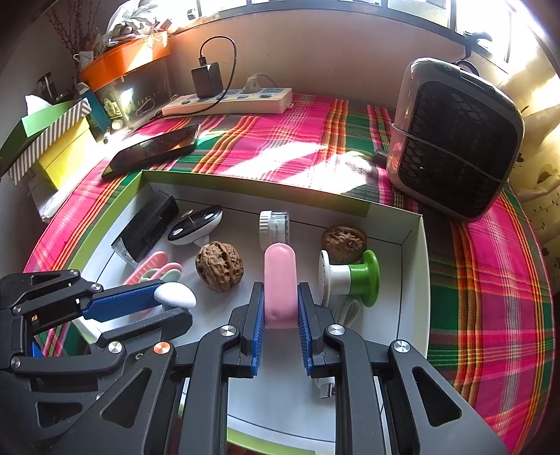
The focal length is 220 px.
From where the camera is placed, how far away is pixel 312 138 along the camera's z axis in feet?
0.805

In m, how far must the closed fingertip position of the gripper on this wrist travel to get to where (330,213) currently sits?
0.064

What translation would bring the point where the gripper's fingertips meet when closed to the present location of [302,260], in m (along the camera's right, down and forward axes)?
(0.015, -0.019, 0.016)

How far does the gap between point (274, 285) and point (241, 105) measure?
309mm

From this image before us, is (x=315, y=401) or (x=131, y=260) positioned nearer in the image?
(x=315, y=401)

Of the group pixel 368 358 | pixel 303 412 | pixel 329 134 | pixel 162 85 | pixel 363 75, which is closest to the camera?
pixel 368 358

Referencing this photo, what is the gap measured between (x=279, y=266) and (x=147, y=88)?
0.574 m

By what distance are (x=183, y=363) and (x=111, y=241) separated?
0.501ft

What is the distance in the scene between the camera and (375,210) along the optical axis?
13.0 cm

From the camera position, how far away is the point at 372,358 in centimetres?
6.5

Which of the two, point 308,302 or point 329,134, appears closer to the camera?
point 308,302

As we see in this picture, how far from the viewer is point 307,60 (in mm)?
327

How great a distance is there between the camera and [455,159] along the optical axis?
0.385 feet

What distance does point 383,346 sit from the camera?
69mm

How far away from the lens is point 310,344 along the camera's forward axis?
7.4cm

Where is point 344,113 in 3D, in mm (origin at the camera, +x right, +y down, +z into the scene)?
(108, -197, 299)

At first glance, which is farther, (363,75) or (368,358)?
(363,75)

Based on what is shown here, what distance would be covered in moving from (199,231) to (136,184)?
0.326 feet

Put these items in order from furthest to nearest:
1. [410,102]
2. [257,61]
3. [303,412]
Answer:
[257,61] → [410,102] → [303,412]

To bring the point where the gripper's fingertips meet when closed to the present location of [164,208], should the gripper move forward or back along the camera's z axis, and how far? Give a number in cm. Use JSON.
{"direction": "forward", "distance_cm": 2.7}

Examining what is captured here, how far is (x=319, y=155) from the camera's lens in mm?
220

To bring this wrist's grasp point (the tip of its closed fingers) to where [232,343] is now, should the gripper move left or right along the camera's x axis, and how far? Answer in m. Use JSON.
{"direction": "left", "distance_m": 0.019}

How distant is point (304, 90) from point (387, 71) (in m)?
0.181

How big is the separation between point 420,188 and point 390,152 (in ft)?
0.141

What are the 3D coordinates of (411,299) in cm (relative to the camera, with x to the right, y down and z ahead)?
(7.9, 3.8, 10.7)

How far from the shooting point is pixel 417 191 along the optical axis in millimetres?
159

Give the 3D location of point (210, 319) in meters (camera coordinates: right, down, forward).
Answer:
(-0.043, 0.053, 0.124)
